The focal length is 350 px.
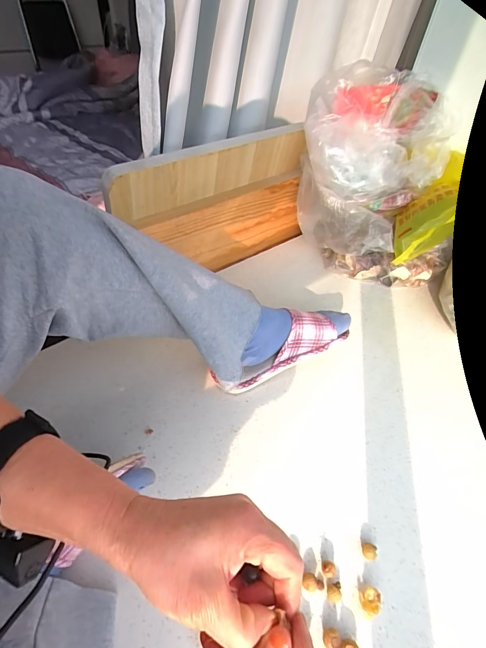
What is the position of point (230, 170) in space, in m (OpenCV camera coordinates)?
(-0.024, -0.290, 0.664)

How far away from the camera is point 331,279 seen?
0.77 meters

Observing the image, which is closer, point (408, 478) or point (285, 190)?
point (408, 478)

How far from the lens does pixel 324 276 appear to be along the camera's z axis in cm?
77.6

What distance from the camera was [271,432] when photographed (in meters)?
0.53

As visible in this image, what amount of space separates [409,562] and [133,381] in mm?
454

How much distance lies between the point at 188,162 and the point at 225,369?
0.36 metres

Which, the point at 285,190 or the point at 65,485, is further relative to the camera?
the point at 285,190

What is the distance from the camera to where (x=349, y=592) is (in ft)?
1.33

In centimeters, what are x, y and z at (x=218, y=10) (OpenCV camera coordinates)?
(-3.9, -49.7, 56.0)

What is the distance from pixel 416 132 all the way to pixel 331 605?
0.78 m

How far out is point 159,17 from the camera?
21.26 inches

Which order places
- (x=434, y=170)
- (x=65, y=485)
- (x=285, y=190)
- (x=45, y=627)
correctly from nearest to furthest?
(x=65, y=485) → (x=45, y=627) → (x=434, y=170) → (x=285, y=190)

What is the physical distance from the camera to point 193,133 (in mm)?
707

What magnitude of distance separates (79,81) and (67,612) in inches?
83.01

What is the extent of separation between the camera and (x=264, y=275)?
2.527ft

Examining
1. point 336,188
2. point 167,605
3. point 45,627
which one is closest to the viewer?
point 167,605

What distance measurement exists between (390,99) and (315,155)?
0.607 ft

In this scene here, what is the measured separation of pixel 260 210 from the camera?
0.75 m

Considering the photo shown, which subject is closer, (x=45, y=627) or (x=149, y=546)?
(x=149, y=546)

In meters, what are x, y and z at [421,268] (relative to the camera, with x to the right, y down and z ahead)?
(0.374, -0.117, 0.740)

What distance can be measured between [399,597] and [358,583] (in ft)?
0.16

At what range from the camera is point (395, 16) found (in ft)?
2.37
